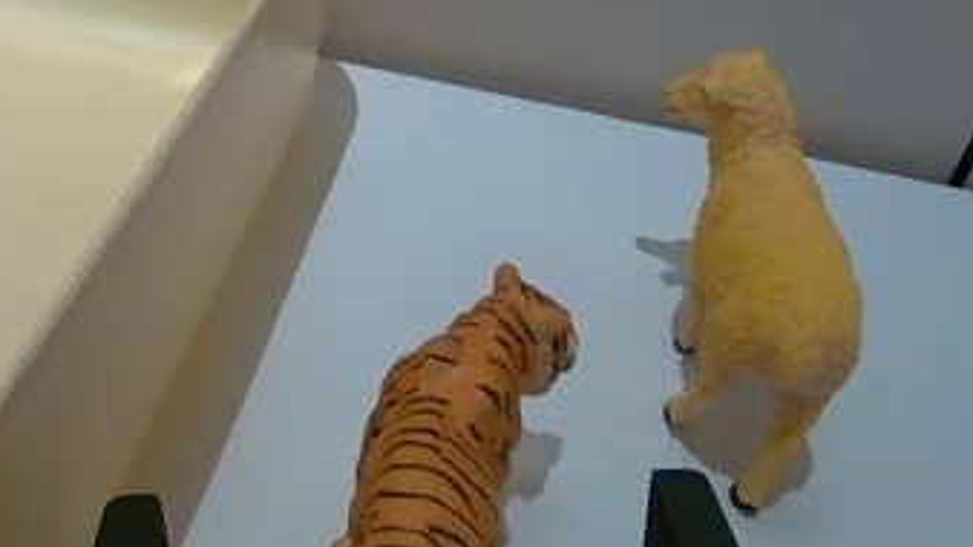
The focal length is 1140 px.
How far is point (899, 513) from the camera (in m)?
0.26
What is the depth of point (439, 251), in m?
0.30
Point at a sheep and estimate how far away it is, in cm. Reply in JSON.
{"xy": [764, 280], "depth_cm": 22.7}
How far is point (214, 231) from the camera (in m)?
0.23
